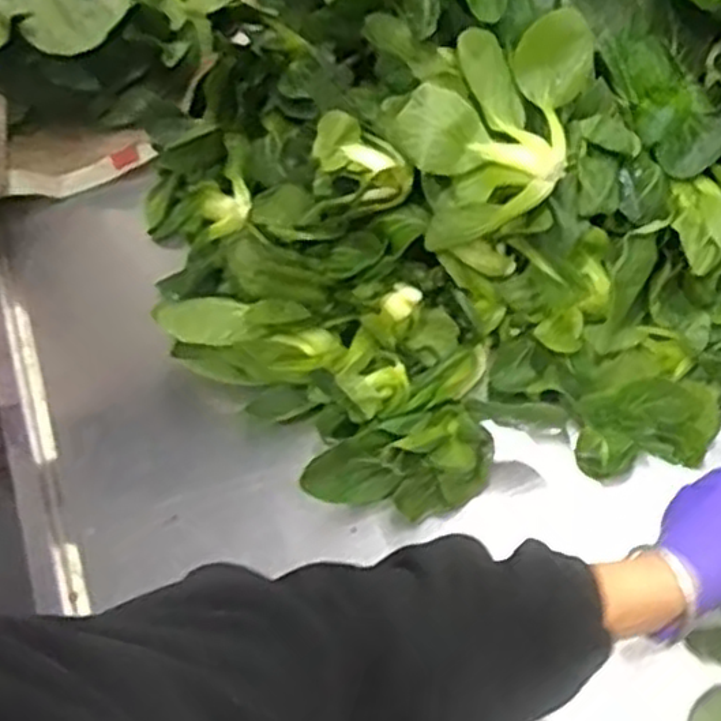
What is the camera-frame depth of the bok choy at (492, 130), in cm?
57.5
